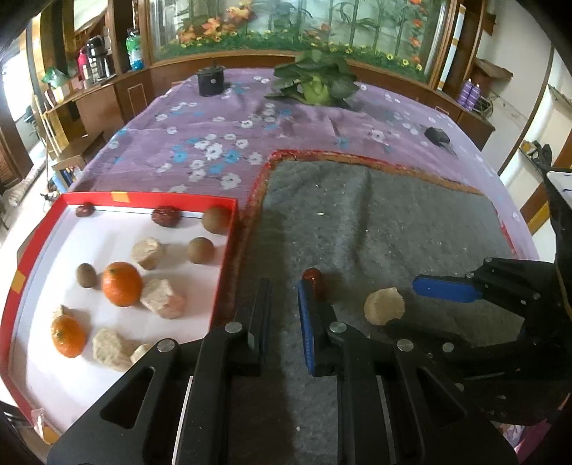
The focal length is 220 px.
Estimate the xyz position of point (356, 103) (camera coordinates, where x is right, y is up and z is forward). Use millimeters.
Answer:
(167, 295, 418)

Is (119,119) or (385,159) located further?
(119,119)

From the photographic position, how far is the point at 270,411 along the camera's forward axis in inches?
4.21

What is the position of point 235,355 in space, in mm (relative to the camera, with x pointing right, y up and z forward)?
(-17, -42, 67)

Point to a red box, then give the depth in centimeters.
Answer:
(224, 257), 14.5 centimeters

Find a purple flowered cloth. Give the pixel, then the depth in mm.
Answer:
(200, 143), 271 mm

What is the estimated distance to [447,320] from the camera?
149 mm

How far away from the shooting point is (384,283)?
170mm

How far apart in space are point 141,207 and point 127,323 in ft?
0.393

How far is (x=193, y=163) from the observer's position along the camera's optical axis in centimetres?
25.0

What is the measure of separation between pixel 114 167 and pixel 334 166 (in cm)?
31.0

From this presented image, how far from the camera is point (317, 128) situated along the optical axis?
0.314m

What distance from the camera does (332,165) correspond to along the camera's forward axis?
246mm

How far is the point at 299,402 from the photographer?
0.112 meters

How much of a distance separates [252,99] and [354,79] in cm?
20.5

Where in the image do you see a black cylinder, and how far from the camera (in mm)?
(211,81), 369 mm

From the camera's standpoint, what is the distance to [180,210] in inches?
7.61

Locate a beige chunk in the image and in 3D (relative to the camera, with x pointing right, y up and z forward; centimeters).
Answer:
(383, 306), at (7.1, -5.2, 14.0)

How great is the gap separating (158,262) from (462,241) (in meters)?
0.330

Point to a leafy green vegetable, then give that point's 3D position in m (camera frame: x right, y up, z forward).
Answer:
(316, 79), at (0.060, 0.278, 0.326)

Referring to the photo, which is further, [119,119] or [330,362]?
[119,119]

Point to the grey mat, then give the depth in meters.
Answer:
(394, 221), 0.212 meters

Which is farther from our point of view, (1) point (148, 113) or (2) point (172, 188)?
(1) point (148, 113)
